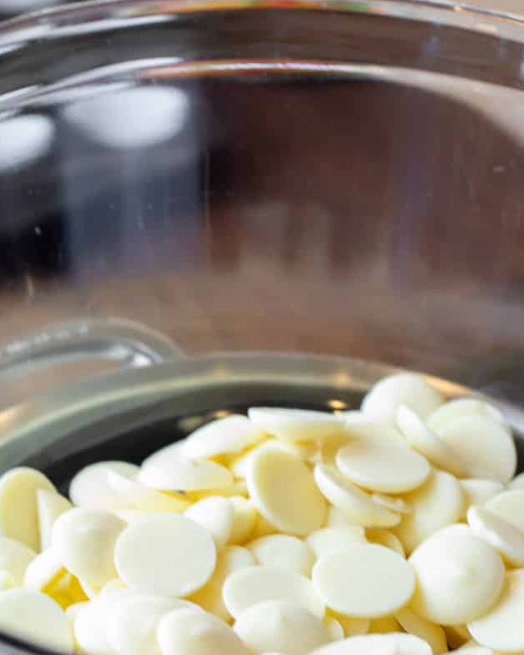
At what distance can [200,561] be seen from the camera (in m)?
0.42

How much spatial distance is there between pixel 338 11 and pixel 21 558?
219 mm

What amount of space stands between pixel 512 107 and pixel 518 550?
172mm

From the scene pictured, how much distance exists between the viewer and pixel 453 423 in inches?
19.6

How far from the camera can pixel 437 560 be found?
419 millimetres

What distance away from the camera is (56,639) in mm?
391

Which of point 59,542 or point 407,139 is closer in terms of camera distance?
point 59,542

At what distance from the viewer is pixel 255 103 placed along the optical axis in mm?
549

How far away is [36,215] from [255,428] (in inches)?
4.8

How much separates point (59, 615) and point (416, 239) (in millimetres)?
223

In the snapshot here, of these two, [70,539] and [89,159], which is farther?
[89,159]

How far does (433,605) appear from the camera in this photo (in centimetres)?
41

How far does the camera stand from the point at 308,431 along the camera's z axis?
46cm

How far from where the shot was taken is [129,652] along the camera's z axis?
0.38 metres

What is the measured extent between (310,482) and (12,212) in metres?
0.15

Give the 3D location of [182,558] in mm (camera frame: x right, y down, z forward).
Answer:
(-23, 67, 417)

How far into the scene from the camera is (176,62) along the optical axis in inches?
20.8

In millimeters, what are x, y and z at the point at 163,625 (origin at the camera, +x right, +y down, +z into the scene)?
(-26, 78, 378)

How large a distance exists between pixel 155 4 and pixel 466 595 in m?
0.23

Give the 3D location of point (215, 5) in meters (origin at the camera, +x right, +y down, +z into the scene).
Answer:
(-0.02, -0.11, 0.51)

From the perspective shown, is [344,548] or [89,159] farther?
[89,159]
